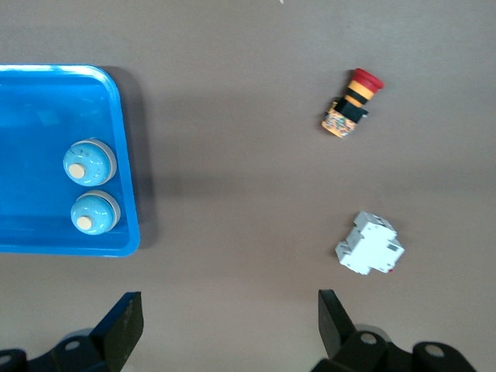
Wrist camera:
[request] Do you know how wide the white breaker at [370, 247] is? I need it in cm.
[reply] 7.1
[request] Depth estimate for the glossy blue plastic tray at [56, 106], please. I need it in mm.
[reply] 392
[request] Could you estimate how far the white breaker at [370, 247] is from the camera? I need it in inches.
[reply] 15.9
